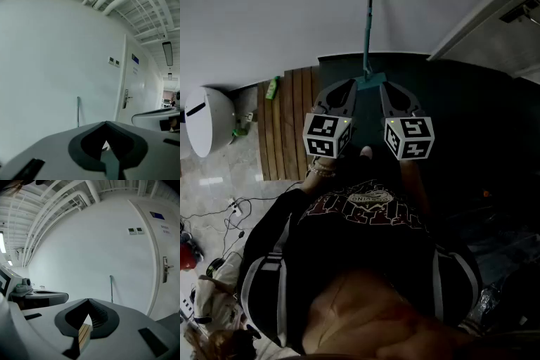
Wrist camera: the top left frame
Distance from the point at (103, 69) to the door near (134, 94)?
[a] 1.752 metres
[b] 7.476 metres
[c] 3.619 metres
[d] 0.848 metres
d
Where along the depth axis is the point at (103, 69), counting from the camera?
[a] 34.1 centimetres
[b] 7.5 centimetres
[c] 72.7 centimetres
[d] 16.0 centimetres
c
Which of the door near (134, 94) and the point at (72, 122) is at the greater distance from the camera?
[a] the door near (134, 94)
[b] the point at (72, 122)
a
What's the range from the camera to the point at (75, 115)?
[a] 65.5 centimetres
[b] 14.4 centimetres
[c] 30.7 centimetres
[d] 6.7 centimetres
a
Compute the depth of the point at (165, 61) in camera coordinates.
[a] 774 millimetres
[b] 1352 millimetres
b
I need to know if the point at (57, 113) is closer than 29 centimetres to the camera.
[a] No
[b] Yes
a
